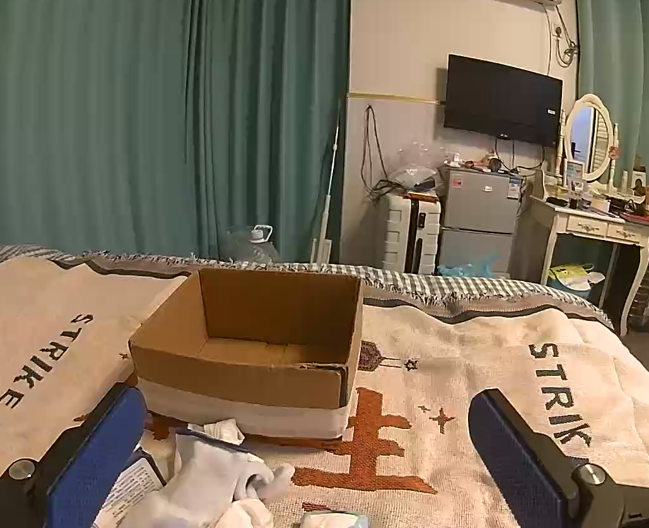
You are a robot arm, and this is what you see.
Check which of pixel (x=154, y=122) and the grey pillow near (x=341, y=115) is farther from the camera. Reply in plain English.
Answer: This image doesn't seem to have a grey pillow in it.
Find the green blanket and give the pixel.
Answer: There isn't a green blanket in this view.
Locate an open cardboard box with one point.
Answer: (x=246, y=350)
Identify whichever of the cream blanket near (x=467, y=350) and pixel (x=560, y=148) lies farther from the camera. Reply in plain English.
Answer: Probably pixel (x=560, y=148).
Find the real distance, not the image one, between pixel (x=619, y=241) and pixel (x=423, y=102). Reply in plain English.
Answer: Around 4 feet.
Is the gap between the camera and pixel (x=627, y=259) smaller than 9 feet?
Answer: yep
